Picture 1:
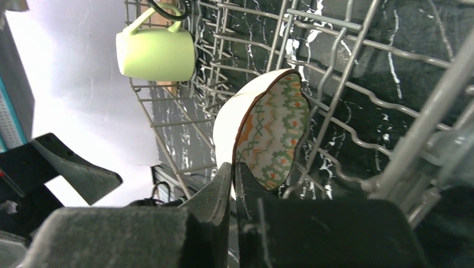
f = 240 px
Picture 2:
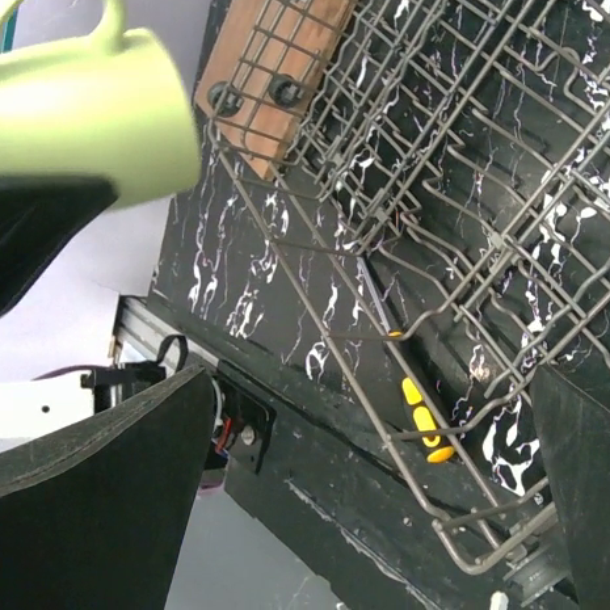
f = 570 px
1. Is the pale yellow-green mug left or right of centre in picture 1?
Left
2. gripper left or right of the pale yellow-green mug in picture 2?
Right
